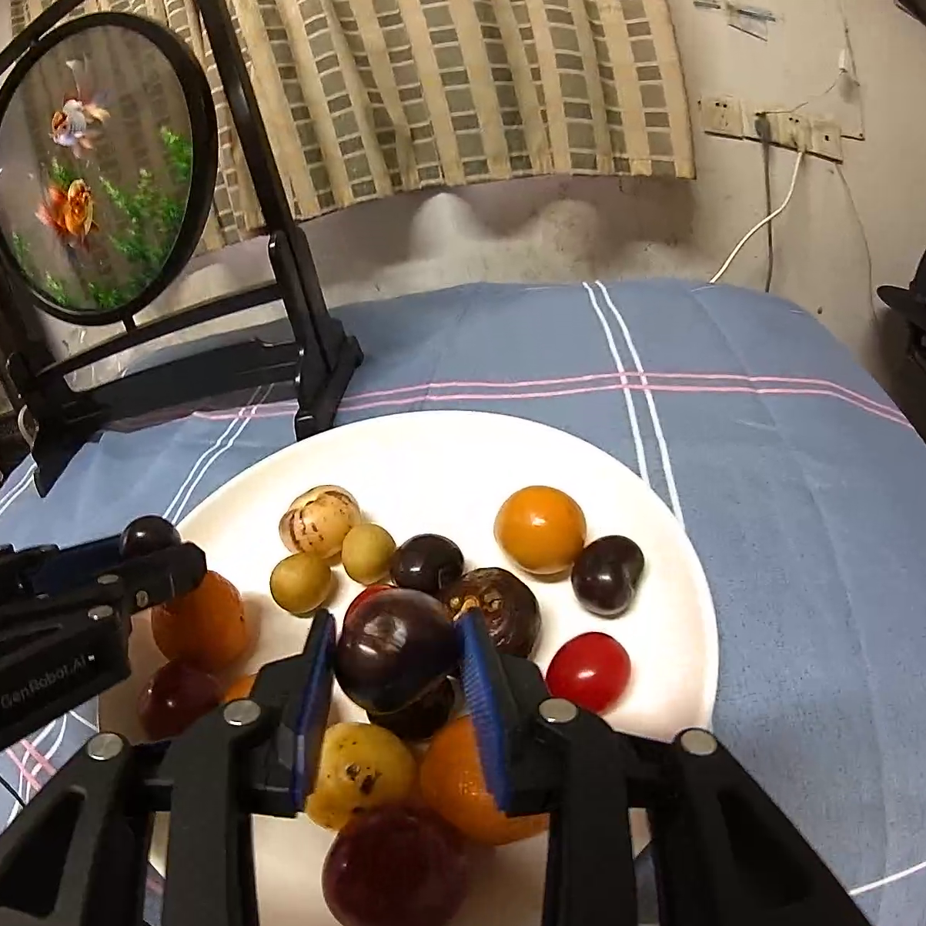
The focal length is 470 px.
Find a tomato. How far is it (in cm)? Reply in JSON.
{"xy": [590, 672], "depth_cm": 13.7}
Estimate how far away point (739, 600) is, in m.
0.15
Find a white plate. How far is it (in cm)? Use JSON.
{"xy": [436, 470], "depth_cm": 24.8}
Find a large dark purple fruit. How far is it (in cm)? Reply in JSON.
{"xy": [397, 640], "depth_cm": 10.5}
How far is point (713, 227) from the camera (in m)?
0.64
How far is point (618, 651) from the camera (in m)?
0.14
